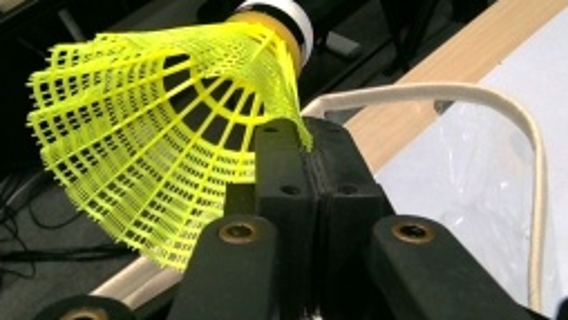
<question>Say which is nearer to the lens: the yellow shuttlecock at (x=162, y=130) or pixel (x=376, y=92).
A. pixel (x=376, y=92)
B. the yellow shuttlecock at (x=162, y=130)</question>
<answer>B</answer>
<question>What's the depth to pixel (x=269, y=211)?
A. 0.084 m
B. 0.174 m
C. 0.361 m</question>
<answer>A</answer>
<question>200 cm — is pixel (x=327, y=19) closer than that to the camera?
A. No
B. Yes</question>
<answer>B</answer>
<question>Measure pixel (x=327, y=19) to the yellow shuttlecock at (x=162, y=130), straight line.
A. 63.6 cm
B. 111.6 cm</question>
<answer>B</answer>
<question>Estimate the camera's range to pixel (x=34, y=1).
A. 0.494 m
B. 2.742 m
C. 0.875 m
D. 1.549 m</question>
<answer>C</answer>
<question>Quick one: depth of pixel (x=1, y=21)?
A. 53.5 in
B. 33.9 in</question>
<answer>B</answer>
